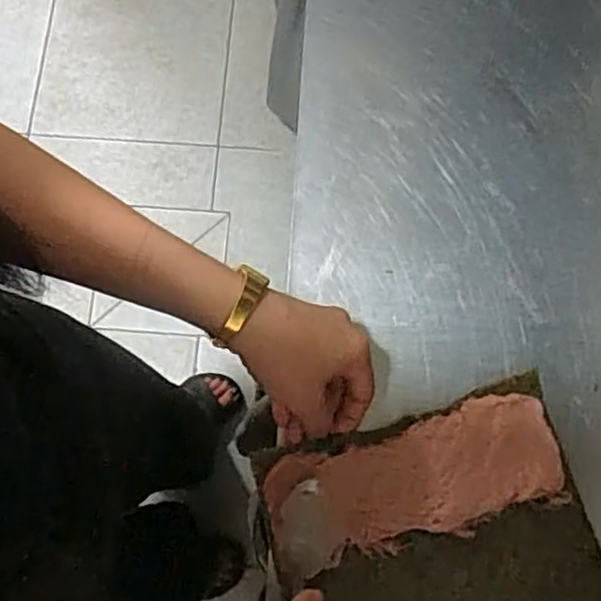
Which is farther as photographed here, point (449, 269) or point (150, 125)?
point (150, 125)

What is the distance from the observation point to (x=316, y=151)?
48.1 cm

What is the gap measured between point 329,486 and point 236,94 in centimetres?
109.3

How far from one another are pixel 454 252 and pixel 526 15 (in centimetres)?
20.2

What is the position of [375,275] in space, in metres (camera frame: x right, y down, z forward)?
(0.054, -0.020, 0.475)

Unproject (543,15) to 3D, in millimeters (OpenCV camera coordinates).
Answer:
(192, -225, 501)

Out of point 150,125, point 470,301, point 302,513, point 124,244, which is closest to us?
point 124,244

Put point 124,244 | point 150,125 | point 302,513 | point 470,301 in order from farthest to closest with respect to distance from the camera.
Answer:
point 150,125 → point 470,301 → point 302,513 → point 124,244

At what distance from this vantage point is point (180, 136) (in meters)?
1.36

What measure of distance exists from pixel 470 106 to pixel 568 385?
21.5 cm

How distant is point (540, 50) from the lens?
0.50 m

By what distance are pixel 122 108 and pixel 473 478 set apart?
1.22 m

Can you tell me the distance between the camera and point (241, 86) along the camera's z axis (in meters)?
1.36

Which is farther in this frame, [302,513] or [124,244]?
[302,513]

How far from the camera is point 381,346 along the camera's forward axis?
460 mm

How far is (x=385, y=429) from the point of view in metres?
0.44

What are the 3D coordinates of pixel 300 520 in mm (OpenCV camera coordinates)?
(0, 133, 424)

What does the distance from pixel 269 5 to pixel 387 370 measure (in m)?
1.17

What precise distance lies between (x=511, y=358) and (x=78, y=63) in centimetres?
128.0

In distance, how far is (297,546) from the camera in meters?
0.42

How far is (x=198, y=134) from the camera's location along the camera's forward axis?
4.466 feet

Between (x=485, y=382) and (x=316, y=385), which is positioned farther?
(x=485, y=382)

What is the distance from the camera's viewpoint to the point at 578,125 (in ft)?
1.60
